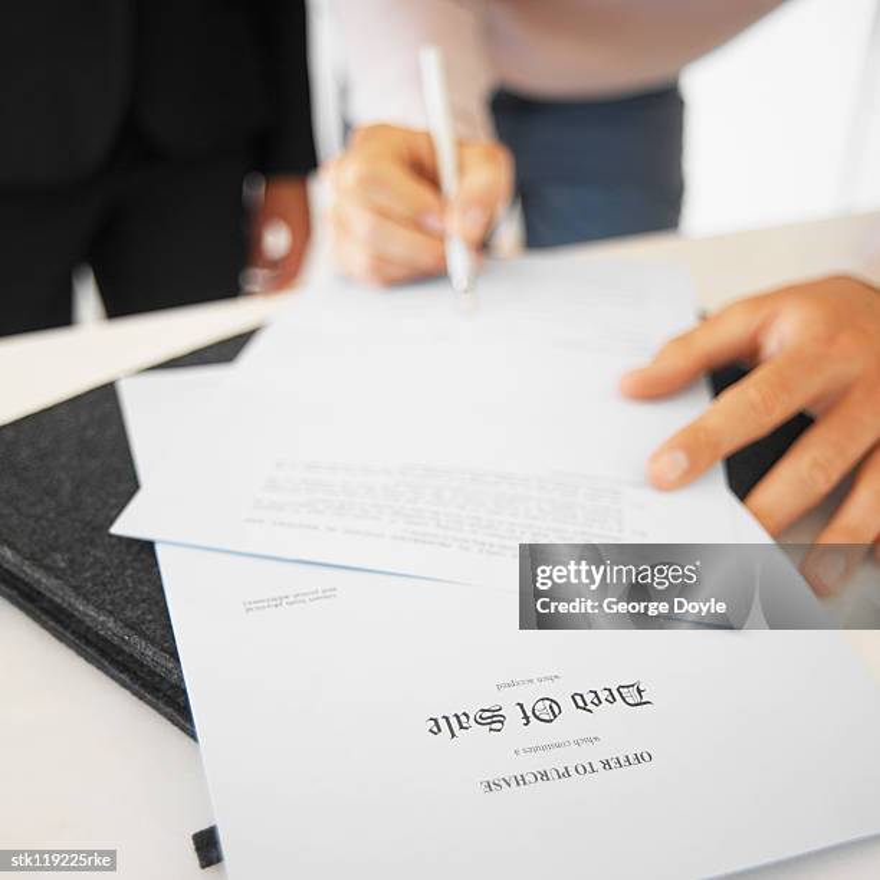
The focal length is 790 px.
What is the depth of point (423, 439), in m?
0.483
